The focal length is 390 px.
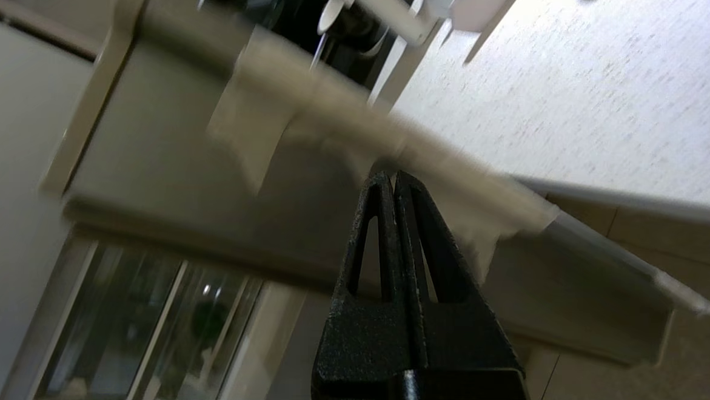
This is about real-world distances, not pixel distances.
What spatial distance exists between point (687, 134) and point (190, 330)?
2.668ft

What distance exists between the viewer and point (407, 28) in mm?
622

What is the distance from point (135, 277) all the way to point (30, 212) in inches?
8.39

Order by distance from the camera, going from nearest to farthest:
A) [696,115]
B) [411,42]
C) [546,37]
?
[696,115] → [546,37] → [411,42]

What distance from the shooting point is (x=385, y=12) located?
1.977ft

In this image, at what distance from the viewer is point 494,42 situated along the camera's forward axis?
0.48 m

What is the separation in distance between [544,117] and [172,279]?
67.8cm

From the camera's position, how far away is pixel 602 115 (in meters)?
0.33

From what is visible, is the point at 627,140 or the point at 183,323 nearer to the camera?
the point at 627,140

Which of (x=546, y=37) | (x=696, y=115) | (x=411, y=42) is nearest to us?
(x=696, y=115)

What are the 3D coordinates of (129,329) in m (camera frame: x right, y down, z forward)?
(-0.410, 0.236, 0.717)

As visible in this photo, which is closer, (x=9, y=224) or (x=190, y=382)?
(x=9, y=224)

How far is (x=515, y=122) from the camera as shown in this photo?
41.2 cm

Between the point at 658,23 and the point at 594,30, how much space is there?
0.06 meters

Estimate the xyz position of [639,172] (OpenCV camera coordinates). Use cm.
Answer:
(21.6, -2.1, 29.2)

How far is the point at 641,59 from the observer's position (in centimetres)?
31.8

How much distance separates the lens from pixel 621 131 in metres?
0.31

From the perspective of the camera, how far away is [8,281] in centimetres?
54.0

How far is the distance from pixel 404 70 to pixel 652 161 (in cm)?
42.5

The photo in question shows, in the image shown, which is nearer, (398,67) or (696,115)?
(696,115)

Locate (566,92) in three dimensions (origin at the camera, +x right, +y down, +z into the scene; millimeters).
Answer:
(203, -103, 370)

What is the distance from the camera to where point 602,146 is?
32.3cm

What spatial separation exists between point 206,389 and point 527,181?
2.481 ft
